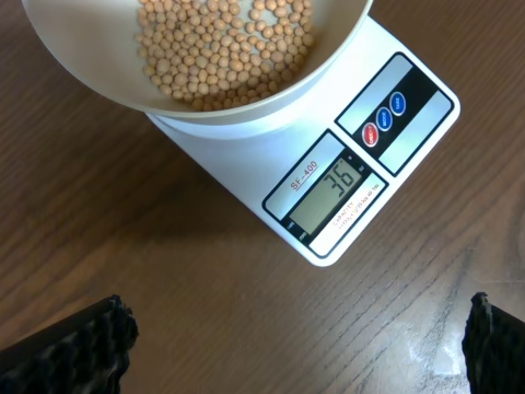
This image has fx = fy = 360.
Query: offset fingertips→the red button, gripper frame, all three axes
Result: right 4.5 centimetres / up 0.7 centimetres / forward 16.7 centimetres
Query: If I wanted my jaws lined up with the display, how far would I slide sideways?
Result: right 2.5 centimetres
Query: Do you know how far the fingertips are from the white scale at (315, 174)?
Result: ~15.0 centimetres
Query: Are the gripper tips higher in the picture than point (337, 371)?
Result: yes
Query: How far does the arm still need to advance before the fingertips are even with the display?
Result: ~14.8 centimetres
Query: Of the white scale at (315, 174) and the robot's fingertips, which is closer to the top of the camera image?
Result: the white scale at (315, 174)
